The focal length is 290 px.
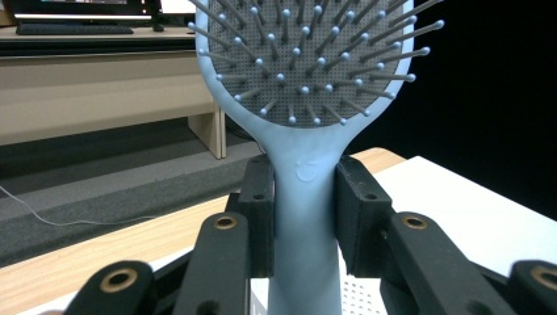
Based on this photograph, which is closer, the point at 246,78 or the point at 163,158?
the point at 246,78

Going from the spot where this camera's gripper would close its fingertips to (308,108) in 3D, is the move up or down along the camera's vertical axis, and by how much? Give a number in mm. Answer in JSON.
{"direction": "up", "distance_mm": 22}

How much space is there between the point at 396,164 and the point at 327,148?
0.567 meters

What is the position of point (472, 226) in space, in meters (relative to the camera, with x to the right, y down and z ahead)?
(0.293, 0.103, 0.427)

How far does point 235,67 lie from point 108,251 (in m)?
0.381

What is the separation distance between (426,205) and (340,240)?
1.429ft

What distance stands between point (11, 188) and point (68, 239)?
0.602m

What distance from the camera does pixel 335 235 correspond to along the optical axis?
0.096 m

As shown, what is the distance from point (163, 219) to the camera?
1.409 ft

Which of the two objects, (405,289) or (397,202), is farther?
(397,202)

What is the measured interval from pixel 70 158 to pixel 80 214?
639mm

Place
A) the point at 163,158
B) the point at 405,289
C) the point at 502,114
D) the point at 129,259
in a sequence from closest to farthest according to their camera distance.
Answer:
the point at 405,289
the point at 129,259
the point at 502,114
the point at 163,158

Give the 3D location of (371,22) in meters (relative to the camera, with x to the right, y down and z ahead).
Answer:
(0.025, -0.037, 0.078)

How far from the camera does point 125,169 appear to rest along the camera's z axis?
1731mm

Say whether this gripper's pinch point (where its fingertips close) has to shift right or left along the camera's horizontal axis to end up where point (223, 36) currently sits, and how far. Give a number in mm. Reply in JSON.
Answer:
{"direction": "left", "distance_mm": 26}

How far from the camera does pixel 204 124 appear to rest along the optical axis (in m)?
1.982

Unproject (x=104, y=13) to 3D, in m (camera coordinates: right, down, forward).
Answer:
(-0.944, -0.784, 1.532)

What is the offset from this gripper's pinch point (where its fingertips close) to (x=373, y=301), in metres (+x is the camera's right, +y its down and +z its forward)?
(0.091, 0.144, 0.186)

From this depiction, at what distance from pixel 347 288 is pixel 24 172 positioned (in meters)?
2.025

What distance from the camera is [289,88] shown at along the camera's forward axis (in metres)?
0.086

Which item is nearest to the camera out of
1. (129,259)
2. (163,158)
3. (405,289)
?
(405,289)

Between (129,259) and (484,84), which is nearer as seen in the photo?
(129,259)

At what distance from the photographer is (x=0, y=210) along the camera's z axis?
1.354m

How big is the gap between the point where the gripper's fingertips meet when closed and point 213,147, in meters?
1.881

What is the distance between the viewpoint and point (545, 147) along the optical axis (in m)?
0.785

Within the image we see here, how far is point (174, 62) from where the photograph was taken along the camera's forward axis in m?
1.486

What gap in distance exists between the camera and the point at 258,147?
2.118 metres
